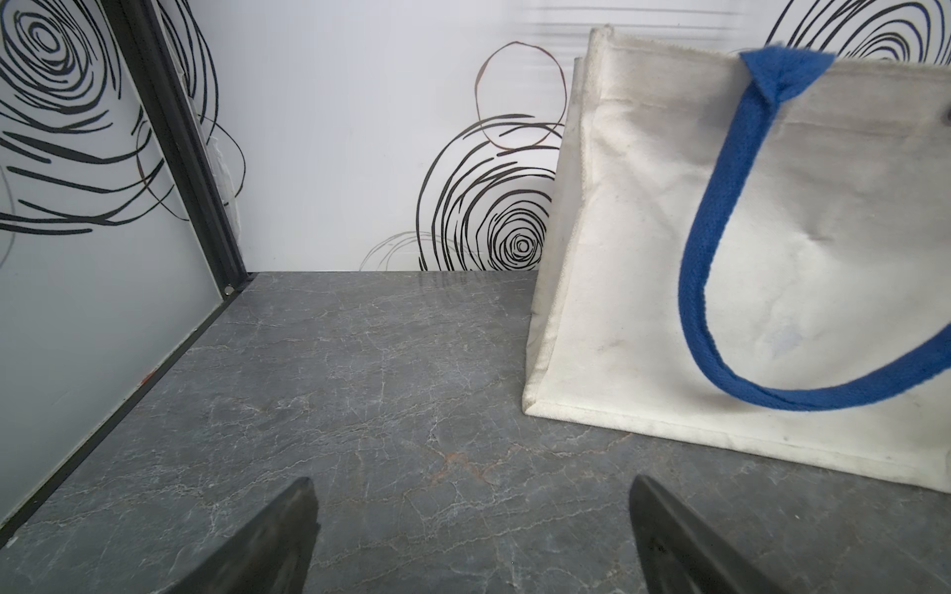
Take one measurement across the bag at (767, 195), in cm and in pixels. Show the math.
Real span ≈ 24.6 cm
Endpoints: (735, 449), (786, 48)
Apparent span = √((786 − 735)² + (449 − 48)²) = 404 px
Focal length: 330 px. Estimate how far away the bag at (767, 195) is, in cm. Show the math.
Distance = focal length × real span ÷ apparent span = 330 × 24.6 ÷ 404 = 20.1 cm
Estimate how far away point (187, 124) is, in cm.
39.7
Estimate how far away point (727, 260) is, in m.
0.21
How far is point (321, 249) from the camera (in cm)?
50.1
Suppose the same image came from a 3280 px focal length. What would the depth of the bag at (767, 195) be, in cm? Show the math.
Distance = focal length × real span ÷ apparent span = 3280 × 24.6 ÷ 404 = 199.7 cm
